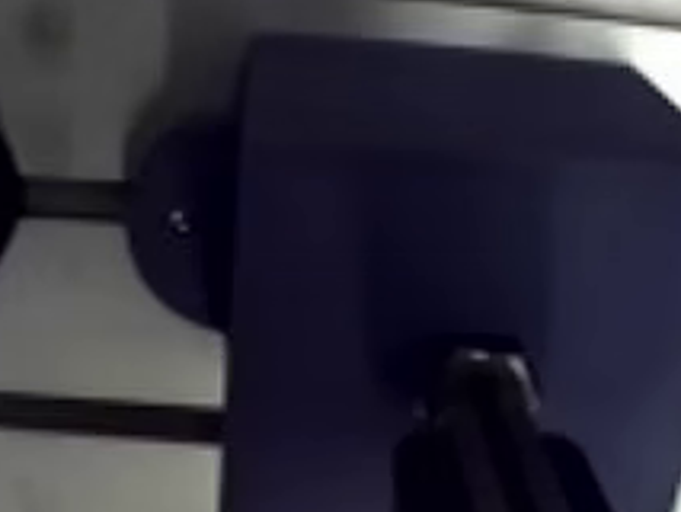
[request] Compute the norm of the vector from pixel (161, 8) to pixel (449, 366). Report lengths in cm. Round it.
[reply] 10
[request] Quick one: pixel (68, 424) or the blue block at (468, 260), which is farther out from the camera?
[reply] pixel (68, 424)
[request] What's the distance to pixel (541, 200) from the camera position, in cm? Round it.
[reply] 17
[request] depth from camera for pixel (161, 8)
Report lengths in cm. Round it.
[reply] 23
